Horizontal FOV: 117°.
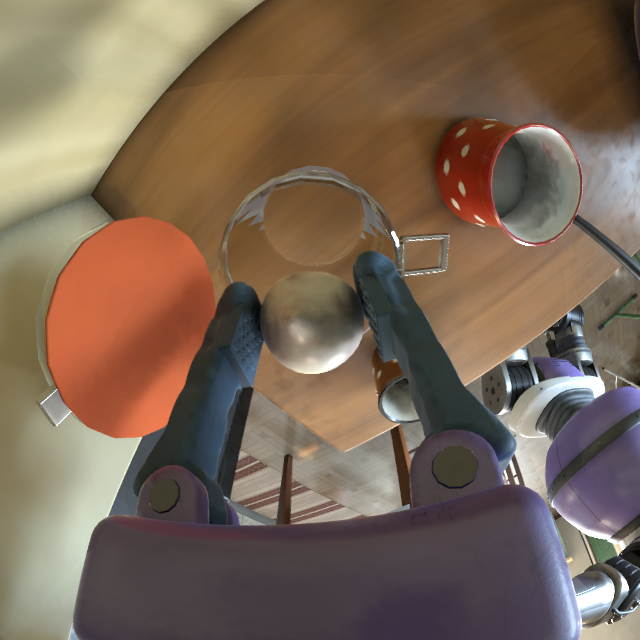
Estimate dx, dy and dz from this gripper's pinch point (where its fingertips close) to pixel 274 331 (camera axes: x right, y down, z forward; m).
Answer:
(-0.013, 0.015, -0.015)

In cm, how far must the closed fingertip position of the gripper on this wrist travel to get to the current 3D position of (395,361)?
18.0

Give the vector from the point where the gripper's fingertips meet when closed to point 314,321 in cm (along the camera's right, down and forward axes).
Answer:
(0.3, 1.1, -2.2)

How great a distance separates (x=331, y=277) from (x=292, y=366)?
3.9 cm

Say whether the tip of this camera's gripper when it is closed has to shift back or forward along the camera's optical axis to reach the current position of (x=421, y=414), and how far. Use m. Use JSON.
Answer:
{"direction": "back", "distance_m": 0.058}

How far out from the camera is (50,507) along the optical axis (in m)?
0.097

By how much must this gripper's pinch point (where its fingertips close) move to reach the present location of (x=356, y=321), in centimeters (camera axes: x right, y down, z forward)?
(1.9, 1.1, -1.4)

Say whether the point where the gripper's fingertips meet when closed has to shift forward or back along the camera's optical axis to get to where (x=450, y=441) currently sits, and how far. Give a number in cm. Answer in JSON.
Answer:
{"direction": "back", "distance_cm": 7.9}

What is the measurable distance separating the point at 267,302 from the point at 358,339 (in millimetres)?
40

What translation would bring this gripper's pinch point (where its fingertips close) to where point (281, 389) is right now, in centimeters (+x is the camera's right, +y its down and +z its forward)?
(-4.2, 9.5, 23.9)

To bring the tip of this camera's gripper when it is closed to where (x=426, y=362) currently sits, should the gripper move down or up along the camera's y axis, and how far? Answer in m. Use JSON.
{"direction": "down", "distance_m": 0.021}

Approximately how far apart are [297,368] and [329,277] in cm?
3.9

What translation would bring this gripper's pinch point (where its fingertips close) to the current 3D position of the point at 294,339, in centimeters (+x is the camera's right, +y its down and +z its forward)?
(-0.4, 1.7, -2.0)

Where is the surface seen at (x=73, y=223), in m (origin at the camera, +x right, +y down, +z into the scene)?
(-0.222, -0.087, 0.211)

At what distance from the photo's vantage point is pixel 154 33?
0.394 feet

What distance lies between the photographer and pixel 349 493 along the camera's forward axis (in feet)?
6.931

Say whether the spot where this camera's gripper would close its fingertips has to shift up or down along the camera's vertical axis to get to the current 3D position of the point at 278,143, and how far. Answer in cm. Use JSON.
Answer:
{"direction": "up", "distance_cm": 13.9}

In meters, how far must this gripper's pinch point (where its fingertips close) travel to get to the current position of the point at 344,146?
0.171

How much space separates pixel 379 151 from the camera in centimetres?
23.7

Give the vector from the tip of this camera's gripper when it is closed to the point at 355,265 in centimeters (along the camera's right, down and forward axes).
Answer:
(1.9, -1.1, -1.5)
